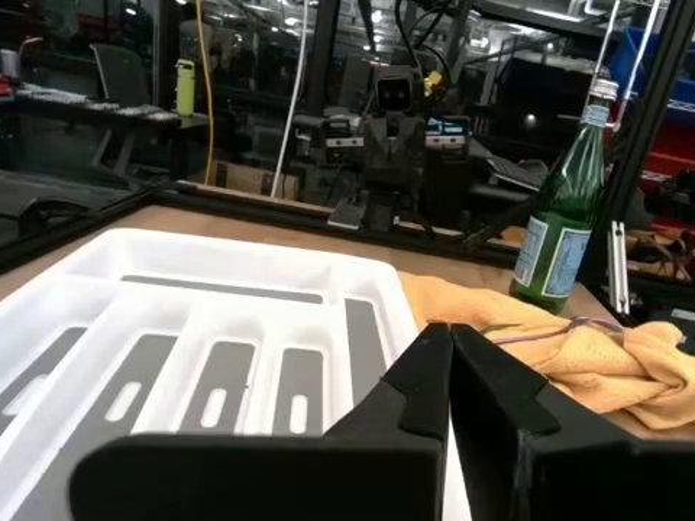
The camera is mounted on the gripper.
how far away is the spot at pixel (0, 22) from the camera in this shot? 3152 mm.
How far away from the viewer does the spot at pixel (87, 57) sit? 2982 mm.
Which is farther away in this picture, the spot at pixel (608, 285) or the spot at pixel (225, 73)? The spot at pixel (225, 73).
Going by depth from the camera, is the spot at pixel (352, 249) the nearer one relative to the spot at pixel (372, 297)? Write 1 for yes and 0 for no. 0
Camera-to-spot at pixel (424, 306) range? 522 mm.
